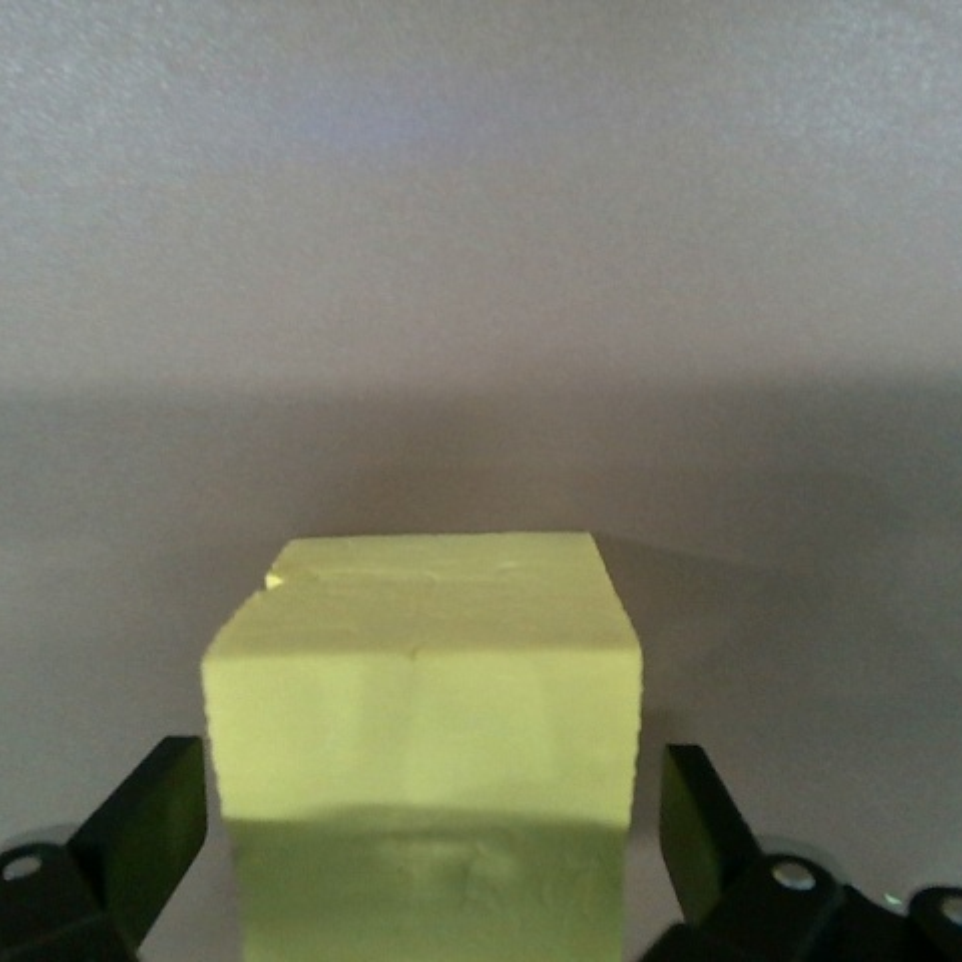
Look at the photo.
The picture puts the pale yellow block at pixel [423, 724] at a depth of 0.108 m.
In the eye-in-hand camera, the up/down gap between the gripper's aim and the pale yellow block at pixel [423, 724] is 0.034 m up.
